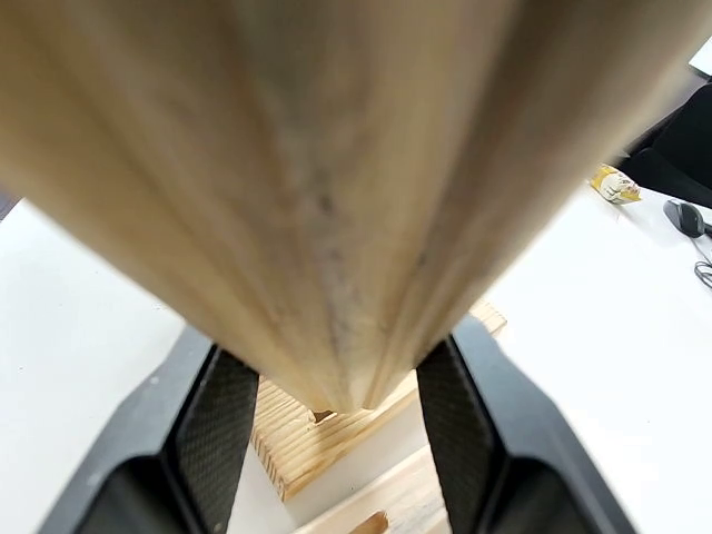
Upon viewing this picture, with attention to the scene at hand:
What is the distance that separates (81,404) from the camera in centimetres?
19.0

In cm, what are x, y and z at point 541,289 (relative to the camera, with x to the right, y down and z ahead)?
(21.8, 0.4, 38.6)

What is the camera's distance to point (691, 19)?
0.043 m

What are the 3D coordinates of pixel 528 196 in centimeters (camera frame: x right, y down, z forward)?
(2.7, -1.3, 5.0)

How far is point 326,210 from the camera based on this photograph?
0.049 meters

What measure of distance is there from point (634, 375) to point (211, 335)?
1.362ft

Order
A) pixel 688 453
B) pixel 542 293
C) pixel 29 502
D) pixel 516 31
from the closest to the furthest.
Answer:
pixel 516 31 → pixel 29 502 → pixel 688 453 → pixel 542 293

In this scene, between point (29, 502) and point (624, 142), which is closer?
point (624, 142)

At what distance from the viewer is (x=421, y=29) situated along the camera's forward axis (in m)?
0.041

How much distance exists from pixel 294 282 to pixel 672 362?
48.0 centimetres

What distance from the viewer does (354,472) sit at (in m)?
0.205

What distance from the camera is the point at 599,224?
1.811 feet

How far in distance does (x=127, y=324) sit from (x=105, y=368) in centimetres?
3.3

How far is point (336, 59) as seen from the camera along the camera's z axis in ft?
0.139

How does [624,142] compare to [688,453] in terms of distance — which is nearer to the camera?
[624,142]

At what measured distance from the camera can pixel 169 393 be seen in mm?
61

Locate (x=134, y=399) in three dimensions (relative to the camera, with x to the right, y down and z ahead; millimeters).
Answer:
(-39, 20, 61)

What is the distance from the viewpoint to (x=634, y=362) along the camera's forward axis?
348 millimetres

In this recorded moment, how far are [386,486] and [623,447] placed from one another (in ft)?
0.729

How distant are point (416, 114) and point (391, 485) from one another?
0.634 ft

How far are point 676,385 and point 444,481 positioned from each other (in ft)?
1.365

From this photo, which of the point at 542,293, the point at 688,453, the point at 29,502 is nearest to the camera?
the point at 29,502

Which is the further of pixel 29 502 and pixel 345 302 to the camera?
pixel 29 502
